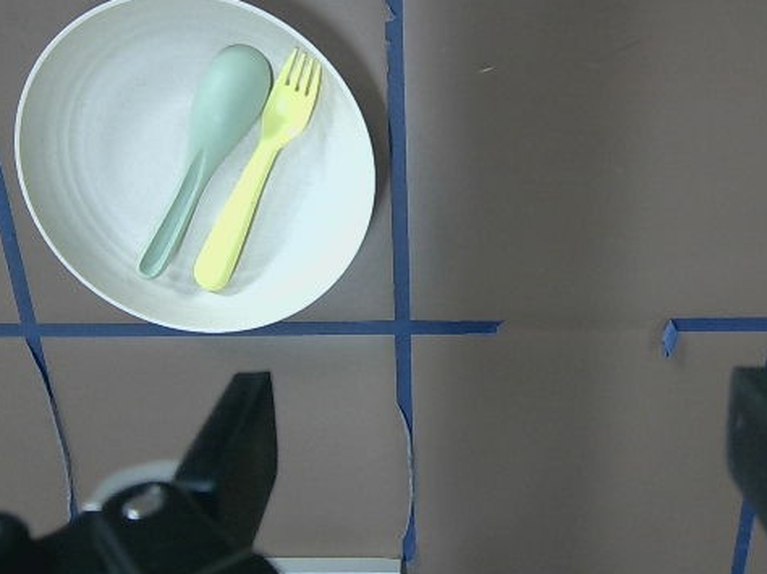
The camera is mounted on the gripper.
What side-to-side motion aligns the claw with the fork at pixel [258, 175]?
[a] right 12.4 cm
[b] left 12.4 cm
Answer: [b]
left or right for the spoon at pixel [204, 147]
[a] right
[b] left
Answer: [b]
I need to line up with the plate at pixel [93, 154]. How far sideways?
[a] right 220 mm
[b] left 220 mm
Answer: [b]
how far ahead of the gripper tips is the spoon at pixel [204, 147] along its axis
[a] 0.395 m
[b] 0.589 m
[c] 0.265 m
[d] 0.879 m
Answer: [c]
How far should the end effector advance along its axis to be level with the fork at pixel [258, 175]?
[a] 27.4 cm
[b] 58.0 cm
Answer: [a]
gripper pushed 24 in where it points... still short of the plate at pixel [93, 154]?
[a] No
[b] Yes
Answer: [a]
